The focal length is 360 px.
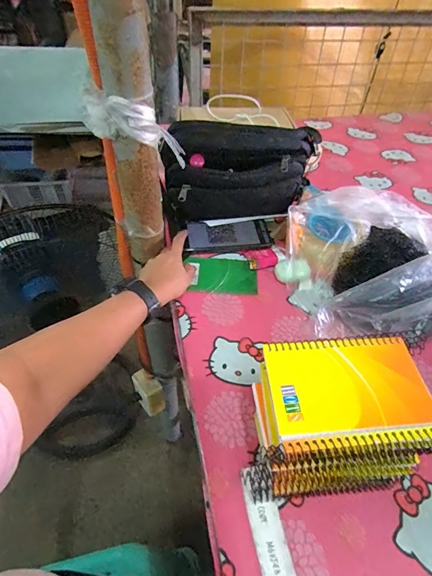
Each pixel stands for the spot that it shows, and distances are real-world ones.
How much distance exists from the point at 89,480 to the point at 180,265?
96.2 cm

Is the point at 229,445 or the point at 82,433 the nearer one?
the point at 229,445

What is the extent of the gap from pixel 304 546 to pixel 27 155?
162.8 cm

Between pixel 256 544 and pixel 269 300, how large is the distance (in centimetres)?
31.9

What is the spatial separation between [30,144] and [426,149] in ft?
4.445

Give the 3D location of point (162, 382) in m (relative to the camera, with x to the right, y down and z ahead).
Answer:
(-0.135, 0.240, 0.907)

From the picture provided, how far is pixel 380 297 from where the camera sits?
19.70 inches

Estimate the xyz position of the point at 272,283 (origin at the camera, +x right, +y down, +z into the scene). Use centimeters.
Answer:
(9.3, -0.8, 58.8)

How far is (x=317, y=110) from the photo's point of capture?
3.554 ft

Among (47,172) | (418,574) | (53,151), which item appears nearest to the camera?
(418,574)

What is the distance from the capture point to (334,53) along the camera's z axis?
985 millimetres

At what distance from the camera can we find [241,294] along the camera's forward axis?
57.3 cm

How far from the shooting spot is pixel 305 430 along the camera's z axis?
27.4 centimetres

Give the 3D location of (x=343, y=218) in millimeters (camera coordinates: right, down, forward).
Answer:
(214, -117, 599)

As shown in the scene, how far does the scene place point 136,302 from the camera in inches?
18.23

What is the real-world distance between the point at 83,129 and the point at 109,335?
112.0 centimetres

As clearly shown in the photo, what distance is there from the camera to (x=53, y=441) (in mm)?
1177

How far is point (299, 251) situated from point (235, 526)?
0.393m

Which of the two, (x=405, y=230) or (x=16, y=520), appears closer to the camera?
(x=405, y=230)

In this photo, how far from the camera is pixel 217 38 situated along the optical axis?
920 mm

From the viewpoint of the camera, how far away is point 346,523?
363mm

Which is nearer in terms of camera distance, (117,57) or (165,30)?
(117,57)

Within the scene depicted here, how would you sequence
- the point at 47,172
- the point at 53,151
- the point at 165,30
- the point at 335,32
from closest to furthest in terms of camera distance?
the point at 165,30 < the point at 335,32 < the point at 53,151 < the point at 47,172
